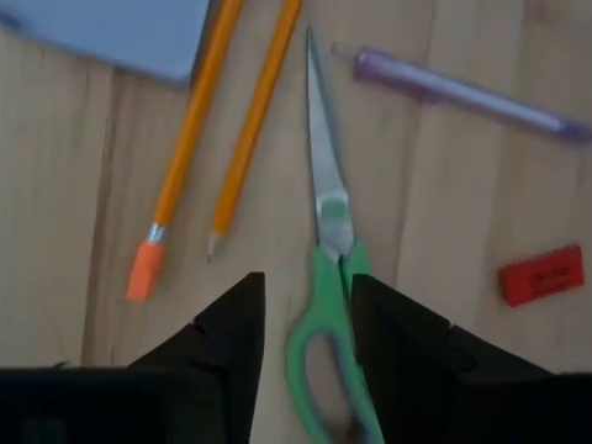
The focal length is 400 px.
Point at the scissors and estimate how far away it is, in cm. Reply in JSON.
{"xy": [341, 260], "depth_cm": 18.6}
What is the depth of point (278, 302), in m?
0.185
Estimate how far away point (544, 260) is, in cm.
20.3
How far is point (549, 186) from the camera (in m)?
0.207
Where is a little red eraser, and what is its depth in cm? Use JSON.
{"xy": [543, 276], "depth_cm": 20.3}
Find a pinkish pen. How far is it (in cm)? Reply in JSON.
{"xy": [379, 68], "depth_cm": 18.2}
